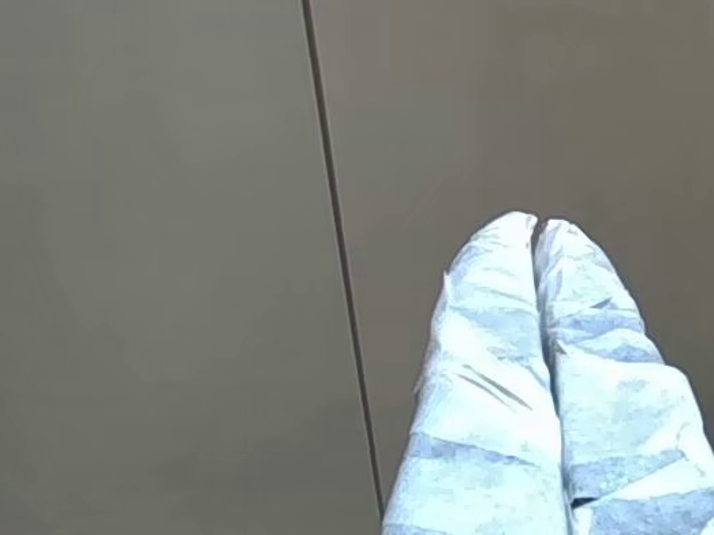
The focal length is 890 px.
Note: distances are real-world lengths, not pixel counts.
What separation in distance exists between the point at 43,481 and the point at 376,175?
0.450 m

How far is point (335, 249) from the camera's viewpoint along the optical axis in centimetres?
67.0

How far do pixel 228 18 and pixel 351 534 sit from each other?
0.579 m

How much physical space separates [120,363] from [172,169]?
0.654 ft

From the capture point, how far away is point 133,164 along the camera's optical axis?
24.18 inches

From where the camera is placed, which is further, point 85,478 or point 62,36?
point 85,478

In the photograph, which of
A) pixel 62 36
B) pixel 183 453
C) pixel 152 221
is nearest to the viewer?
pixel 62 36

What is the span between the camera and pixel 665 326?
2.434ft

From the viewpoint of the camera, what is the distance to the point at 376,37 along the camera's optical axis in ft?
1.834

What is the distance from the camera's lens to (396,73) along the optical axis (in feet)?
1.886

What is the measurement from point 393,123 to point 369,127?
1.7 cm

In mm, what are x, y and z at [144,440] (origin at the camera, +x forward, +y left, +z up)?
(808, 187, -154)

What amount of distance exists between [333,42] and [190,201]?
0.518 feet

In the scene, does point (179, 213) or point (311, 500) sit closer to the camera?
point (179, 213)

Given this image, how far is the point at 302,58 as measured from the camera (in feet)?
1.857

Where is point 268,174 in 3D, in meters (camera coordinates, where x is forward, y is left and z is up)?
(0.623, 0.059, 0.064)

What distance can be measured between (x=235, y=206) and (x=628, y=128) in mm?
282

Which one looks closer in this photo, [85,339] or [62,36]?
[62,36]

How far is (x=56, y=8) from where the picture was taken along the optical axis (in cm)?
54.0

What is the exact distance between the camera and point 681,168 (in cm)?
63.1

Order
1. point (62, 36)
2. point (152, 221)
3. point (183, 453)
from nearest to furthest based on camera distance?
point (62, 36)
point (152, 221)
point (183, 453)

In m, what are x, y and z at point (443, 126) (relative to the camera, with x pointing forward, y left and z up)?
(0.602, -0.060, 0.096)

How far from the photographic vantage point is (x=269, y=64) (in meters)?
0.568
